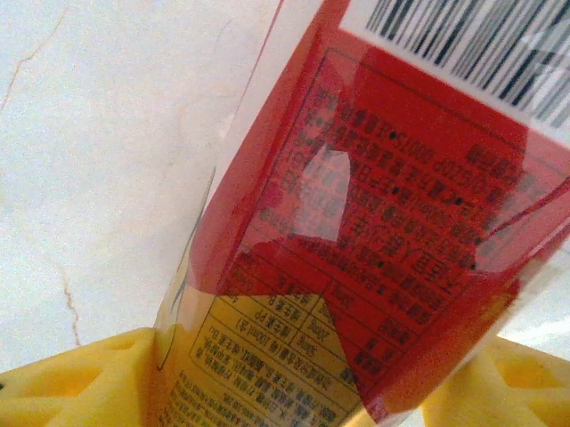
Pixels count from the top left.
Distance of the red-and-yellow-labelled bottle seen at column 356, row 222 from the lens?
~6.1cm

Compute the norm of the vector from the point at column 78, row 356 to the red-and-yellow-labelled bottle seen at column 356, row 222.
~6.4cm

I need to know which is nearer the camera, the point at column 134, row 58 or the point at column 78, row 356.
The point at column 78, row 356

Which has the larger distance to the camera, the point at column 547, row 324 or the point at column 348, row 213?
The point at column 547, row 324

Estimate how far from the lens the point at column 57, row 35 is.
~12.1cm

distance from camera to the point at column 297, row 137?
~6.6cm

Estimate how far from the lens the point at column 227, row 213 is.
~7.7cm

